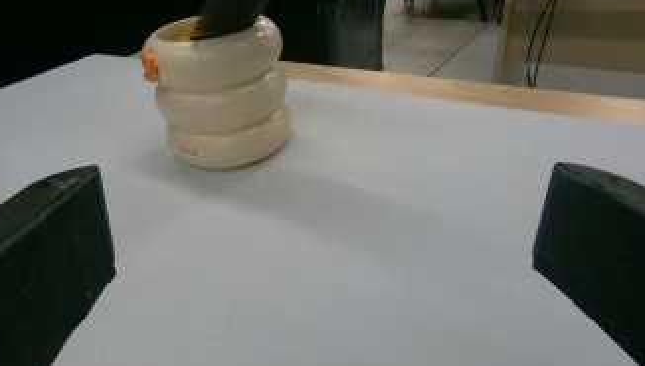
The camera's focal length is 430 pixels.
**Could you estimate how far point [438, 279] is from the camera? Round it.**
The depth of point [438, 279] is 23 cm.

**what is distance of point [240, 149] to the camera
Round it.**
The distance from the camera to point [240, 149] comes out to 32 cm.

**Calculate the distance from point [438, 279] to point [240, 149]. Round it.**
Measured point to point, point [438, 279] and point [240, 149] are 17 cm apart.

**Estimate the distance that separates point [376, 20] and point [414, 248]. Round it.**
The distance of point [376, 20] from point [414, 248] is about 207 cm.

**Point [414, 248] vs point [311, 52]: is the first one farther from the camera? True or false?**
False

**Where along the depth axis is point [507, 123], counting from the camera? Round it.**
In this image, the depth of point [507, 123] is roughly 36 cm.

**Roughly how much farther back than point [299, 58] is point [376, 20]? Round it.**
Along the depth axis, point [376, 20] lies beyond point [299, 58] by 52 cm.

